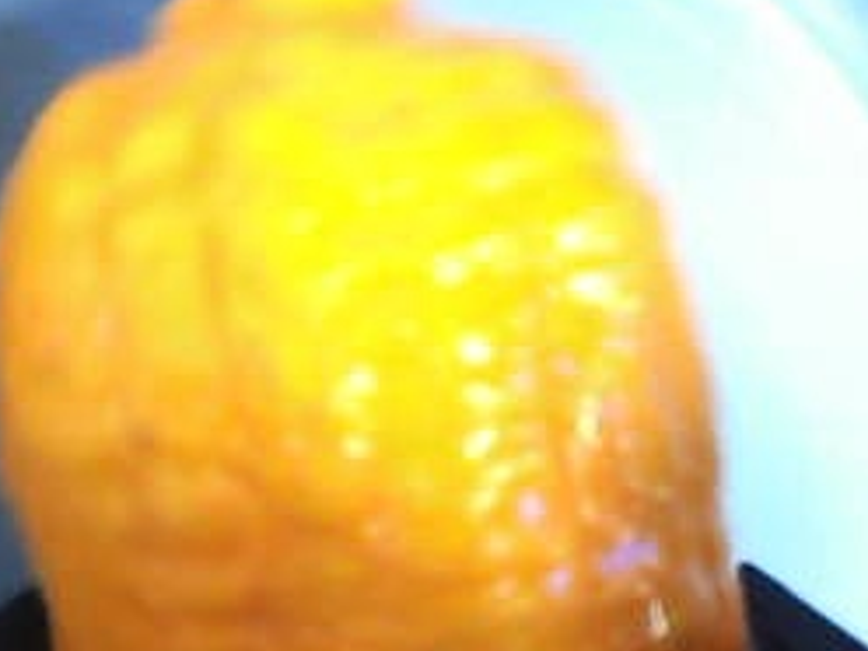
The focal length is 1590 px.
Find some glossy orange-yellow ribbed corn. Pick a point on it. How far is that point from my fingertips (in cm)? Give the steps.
Where the fingertips would meet: pixel (417, 617), depth ≈ 12.3 cm
Glossy orange-yellow ribbed corn: pixel (344, 358), depth ≈ 10.1 cm
Ahead = object depth − fingertip depth = 10.1 − 12.3 = -2.2 cm
Right of the fingertips ≈ -0.5 cm
Down from the fingertips ≈ -2.2 cm
Straight-line distance = √(ahead² + right² + down²) = √((-2.2)² + (-0.5)² + (-2.2)²) = 3.2 cm
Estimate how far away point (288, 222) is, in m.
0.102
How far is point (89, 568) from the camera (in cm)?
10.6
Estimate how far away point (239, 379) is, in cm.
10.1
